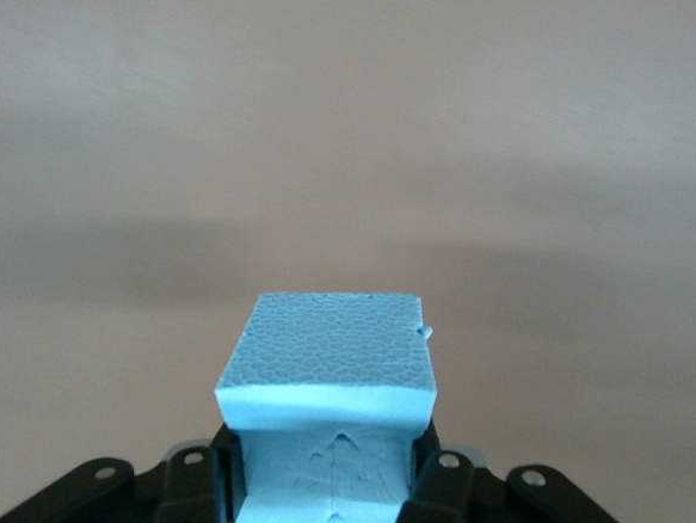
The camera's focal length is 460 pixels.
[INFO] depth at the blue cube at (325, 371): 0.14m
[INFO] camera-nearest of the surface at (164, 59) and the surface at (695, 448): The surface at (164, 59)
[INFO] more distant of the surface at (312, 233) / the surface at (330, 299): The surface at (312, 233)
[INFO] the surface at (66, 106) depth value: 0.35m
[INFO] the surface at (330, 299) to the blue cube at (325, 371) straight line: 0.05m
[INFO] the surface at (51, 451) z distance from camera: 0.43m
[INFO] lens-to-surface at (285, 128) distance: 0.35m
